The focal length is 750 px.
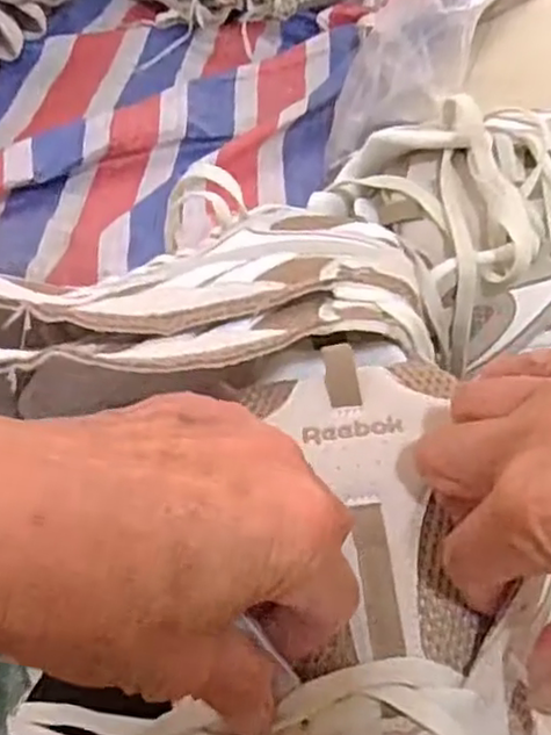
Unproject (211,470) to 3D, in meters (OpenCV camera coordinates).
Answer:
(-0.015, 0.024, 0.177)

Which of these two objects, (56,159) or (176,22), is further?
(176,22)

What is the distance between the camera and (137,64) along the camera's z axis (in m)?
1.293

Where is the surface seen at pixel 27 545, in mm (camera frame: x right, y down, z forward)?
(-48, 34, 144)

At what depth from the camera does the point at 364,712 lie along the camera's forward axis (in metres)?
0.223

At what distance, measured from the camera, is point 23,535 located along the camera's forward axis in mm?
144

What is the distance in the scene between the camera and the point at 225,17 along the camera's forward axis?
52.48 inches

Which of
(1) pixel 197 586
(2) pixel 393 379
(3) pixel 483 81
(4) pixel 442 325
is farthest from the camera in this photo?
(3) pixel 483 81

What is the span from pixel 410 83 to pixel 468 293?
0.888 meters

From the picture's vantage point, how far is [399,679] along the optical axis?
22.7cm

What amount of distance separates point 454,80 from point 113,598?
3.636 feet

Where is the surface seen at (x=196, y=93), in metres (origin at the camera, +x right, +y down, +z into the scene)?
(-0.130, -0.449, 1.228)

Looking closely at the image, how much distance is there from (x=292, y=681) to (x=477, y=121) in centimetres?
27.1

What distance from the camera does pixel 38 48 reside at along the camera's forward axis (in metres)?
1.332

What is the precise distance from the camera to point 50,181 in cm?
114.0

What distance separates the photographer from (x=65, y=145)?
1147 mm

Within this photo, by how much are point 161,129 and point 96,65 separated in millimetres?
265

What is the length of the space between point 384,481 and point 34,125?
116.8 cm

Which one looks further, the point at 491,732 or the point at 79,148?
the point at 79,148

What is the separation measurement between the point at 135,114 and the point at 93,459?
3.613ft

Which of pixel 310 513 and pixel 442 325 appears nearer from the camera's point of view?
pixel 310 513

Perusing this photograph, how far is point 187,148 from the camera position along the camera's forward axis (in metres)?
1.188

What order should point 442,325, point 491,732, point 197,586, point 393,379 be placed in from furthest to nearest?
point 442,325, point 393,379, point 491,732, point 197,586
